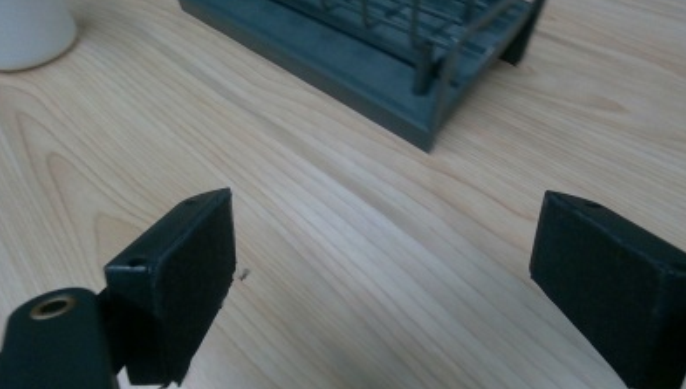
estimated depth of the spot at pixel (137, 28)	11 inches
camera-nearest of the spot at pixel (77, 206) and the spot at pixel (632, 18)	The spot at pixel (77, 206)
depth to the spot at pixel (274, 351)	5 inches
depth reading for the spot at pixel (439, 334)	5 inches
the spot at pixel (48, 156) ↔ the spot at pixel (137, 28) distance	5 inches
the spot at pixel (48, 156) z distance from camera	8 inches
